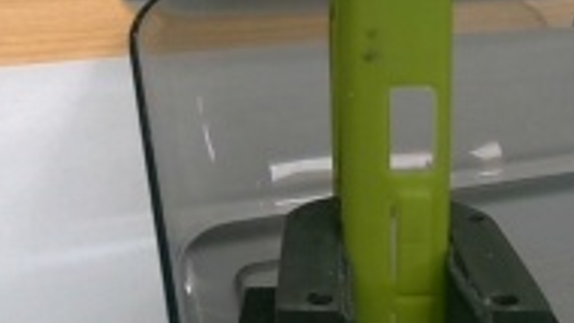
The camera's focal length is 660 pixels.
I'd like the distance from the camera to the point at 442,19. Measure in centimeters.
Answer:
~7.9 cm
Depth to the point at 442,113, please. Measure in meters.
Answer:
~0.080 m
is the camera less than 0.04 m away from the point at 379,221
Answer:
nope
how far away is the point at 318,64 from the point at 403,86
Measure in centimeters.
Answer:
~20.7 cm
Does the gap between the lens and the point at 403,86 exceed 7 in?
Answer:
nope
